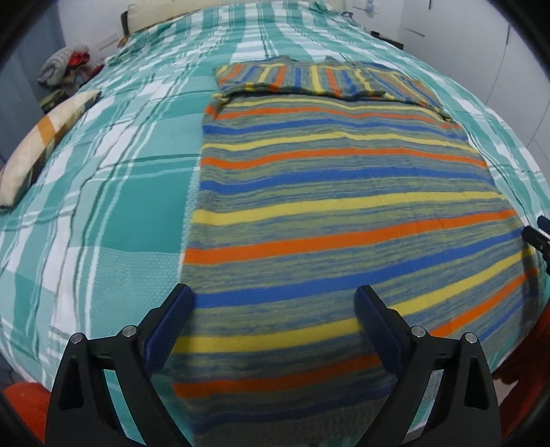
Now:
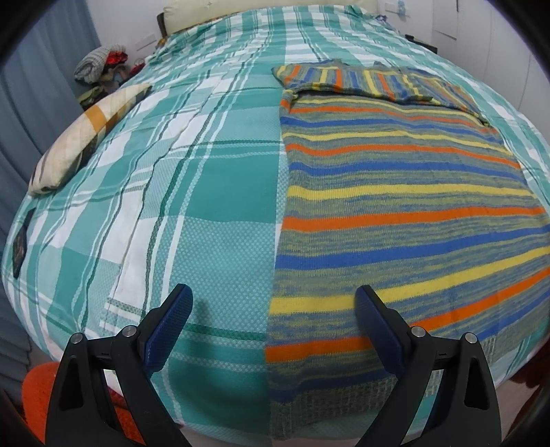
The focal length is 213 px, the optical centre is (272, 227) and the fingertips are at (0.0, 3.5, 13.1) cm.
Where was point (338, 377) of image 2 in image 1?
[253, 414]
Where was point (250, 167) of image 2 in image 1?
[162, 188]
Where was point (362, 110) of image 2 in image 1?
[297, 110]
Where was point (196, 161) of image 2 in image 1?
[116, 182]
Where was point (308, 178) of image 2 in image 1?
[217, 199]
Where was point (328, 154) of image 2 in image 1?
[246, 167]
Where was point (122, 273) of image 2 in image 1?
[58, 302]
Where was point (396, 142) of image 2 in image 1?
[330, 146]
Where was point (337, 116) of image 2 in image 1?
[267, 119]
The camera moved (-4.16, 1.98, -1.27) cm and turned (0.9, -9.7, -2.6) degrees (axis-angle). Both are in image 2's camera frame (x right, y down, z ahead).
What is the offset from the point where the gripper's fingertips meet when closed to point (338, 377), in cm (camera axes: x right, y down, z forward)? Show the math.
In image 1: (253, 414)
Lens distortion: too large to triangulate
Depth ≈ 9.6 cm
Right of the camera ≈ 3.8 cm
Down from the camera ≈ 8.6 cm
From the fingertips = (right, down, depth) − fingertips = (3.8, 8.6, 9.6) − (0.0, 3.5, 13.1) = (3.8, 5.1, -3.5) cm
Between the fingers? no
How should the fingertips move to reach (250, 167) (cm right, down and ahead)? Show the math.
In image 1: (162, 188)
Lens distortion: too large to triangulate
Depth ≈ 18.3 cm
Right of the camera ≈ -2.0 cm
Down from the camera ≈ -5.3 cm
From the fingertips = (right, down, depth) − fingertips = (-2.0, -5.3, 18.3) − (0.0, 3.5, 13.1) = (-2.0, -8.8, 5.2) cm
Between the fingers? no
